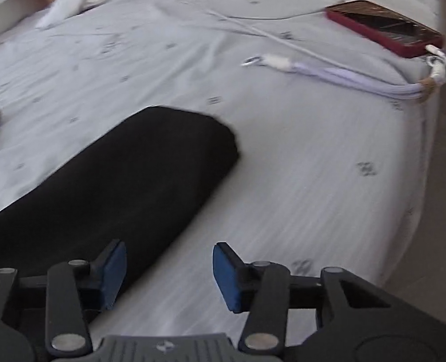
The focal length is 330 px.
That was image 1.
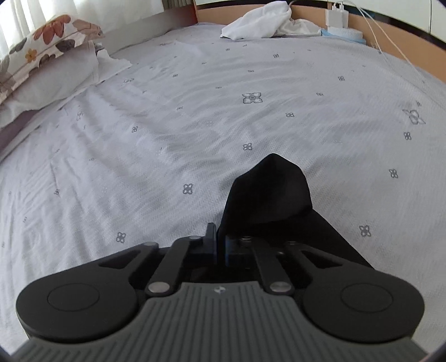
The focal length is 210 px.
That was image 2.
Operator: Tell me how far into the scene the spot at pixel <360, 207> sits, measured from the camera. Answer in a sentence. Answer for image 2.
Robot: The camera is 15.6 cm from the spot at pixel <360, 207>.
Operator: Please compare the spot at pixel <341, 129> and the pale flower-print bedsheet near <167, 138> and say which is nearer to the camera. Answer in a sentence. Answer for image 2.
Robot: That's the spot at pixel <341, 129>.
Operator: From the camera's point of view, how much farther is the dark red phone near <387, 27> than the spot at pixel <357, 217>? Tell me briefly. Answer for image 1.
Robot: About 14.3 cm further away.
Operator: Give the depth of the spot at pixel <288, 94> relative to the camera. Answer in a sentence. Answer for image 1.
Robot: That's 28.1 cm.
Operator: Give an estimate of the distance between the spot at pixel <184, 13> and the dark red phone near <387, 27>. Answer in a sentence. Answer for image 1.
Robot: My estimate is 34.1 cm.
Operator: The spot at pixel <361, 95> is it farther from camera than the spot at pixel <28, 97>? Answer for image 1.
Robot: No.
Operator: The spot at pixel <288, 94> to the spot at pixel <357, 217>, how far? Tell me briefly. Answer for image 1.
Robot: Just about 13.8 cm.
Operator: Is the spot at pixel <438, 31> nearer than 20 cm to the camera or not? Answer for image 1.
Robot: No.
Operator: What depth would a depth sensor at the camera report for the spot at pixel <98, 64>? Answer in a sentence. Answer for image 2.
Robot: The depth is 55.8 cm.
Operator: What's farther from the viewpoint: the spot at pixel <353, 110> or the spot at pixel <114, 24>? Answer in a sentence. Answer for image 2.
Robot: The spot at pixel <114, 24> is deeper.
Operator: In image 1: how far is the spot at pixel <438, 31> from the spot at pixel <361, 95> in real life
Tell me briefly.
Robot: Roughly 20.3 cm.
